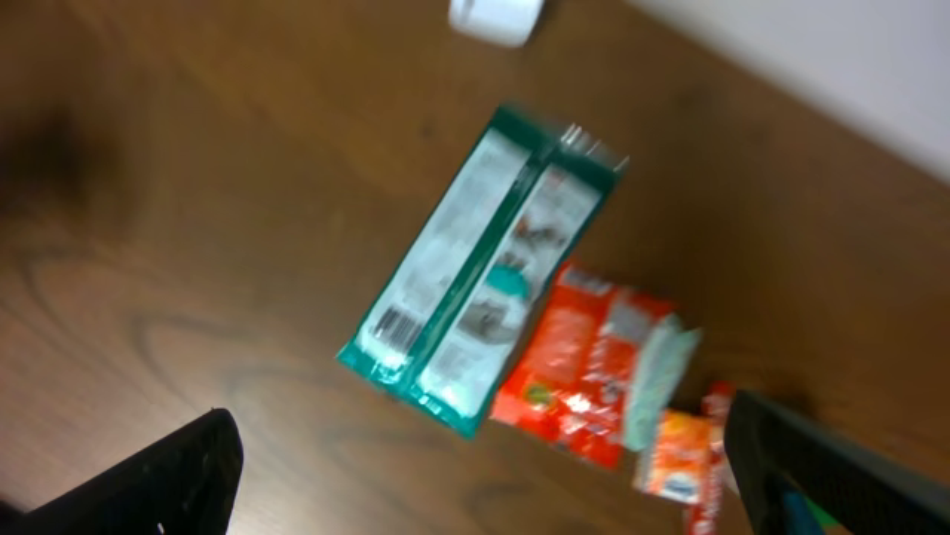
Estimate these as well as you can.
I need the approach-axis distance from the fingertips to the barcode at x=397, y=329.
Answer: 29.8 cm
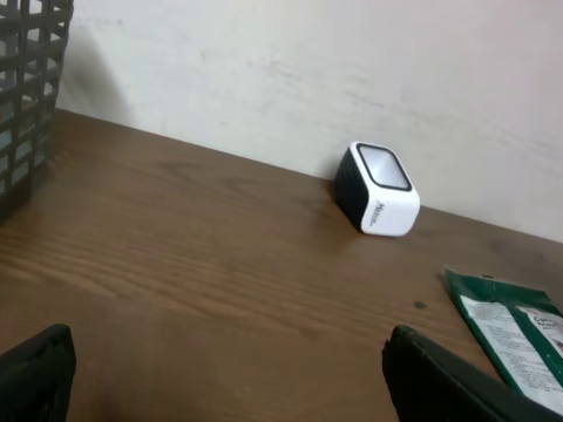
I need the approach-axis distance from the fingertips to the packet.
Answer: 19.1 cm
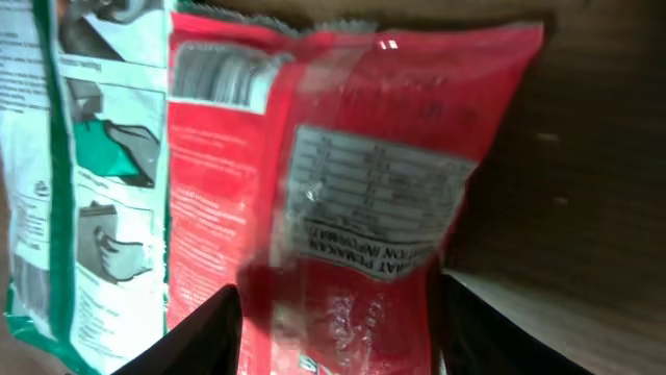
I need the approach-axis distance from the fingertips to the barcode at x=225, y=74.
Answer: 2.4 cm
